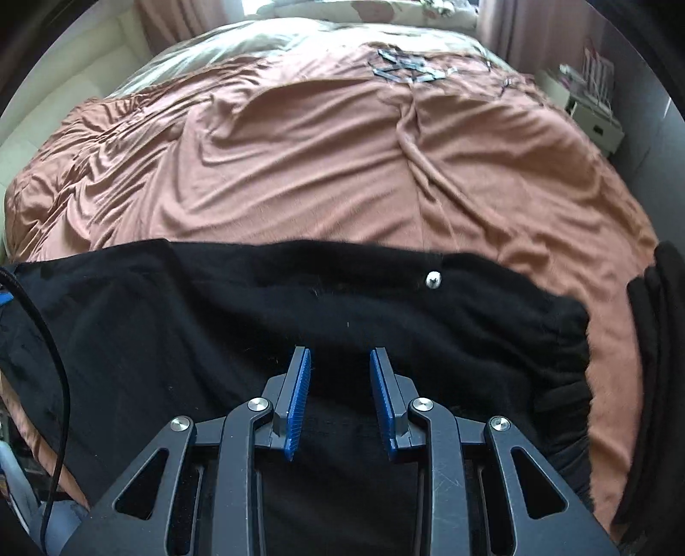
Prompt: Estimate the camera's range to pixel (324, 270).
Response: 19.3cm

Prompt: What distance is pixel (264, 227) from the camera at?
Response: 27.2cm

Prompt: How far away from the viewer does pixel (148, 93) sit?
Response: 55.4cm

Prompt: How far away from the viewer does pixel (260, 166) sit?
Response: 30.0cm

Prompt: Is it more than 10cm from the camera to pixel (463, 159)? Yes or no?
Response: Yes

